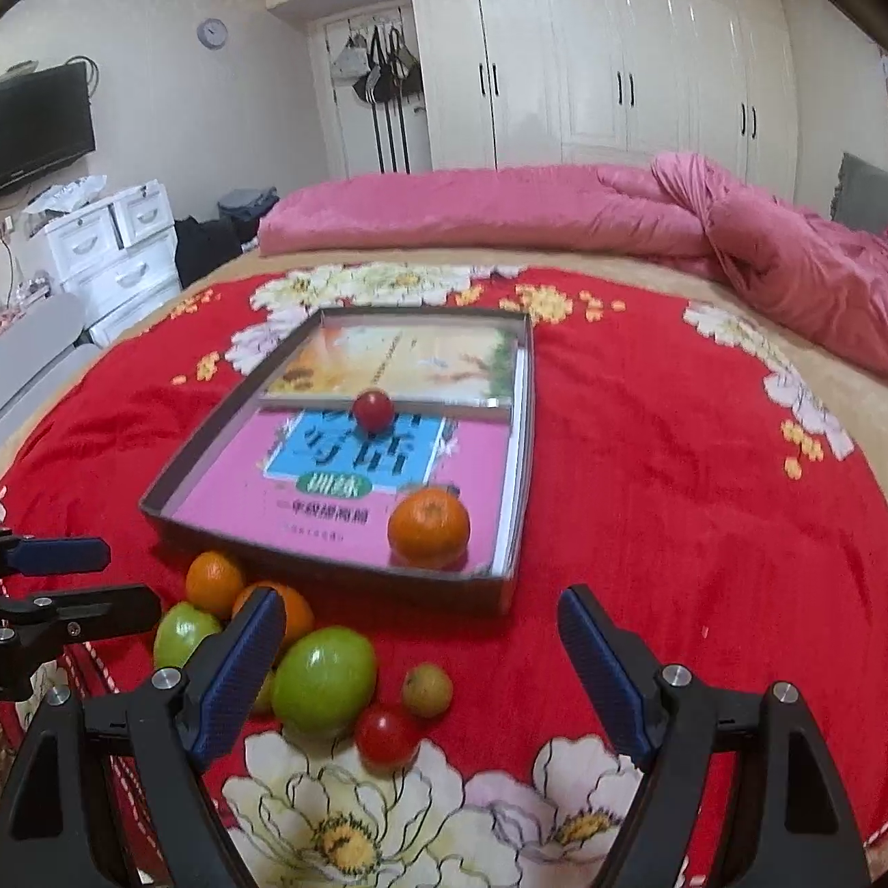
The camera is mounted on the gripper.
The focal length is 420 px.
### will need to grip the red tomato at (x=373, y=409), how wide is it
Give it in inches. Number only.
1.2

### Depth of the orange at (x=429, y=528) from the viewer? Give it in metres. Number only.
0.194

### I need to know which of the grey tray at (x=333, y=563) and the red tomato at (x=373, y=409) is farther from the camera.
red tomato

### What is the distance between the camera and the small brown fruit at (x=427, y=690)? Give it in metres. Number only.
0.159

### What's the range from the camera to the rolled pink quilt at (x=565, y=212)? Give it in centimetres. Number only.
60.4

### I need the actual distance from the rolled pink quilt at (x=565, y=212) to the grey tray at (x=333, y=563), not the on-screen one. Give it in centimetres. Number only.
72.3

